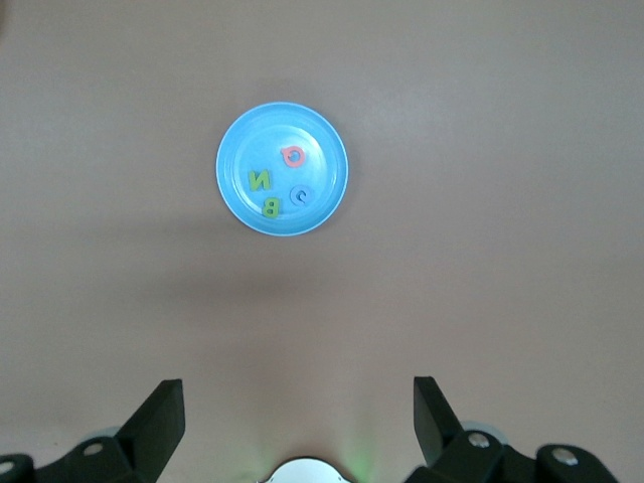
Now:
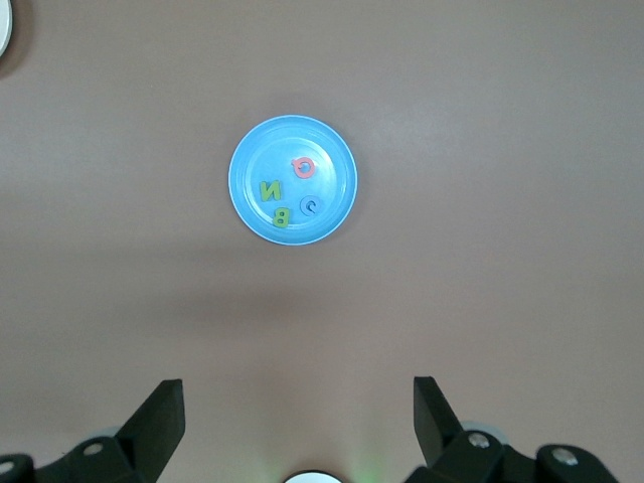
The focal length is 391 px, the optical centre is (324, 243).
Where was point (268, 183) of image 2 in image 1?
[257, 172]
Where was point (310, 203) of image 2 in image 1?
[300, 193]
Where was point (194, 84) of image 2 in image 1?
[179, 69]
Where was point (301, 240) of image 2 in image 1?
[291, 231]
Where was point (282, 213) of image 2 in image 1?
[271, 203]
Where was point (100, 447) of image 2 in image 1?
on the gripper
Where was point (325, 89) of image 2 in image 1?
[315, 74]
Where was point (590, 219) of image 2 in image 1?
[582, 208]
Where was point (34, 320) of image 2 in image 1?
[21, 313]
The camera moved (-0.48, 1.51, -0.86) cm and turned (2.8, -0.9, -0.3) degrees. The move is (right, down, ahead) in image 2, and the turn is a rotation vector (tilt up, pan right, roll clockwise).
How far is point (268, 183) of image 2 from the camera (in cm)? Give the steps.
Match in image 1: (257, 172)
Lens distortion: small
Corrected for the turn = (257, 172) rotated by (-2.8, 0.9, 0.3) degrees = (264, 191)
Shift in y = 191 - 183 = 8 px, too small to triangulate
Depth by eye ≈ 61.9 cm
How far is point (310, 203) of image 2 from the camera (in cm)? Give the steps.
Match in image 1: (300, 193)
Lens distortion: small
Corrected for the turn = (300, 193) rotated by (-2.8, 0.9, 0.3) degrees = (306, 212)
Shift in y = 212 - 203 = 9 px, too small to triangulate
Depth by eye ≈ 62.3 cm
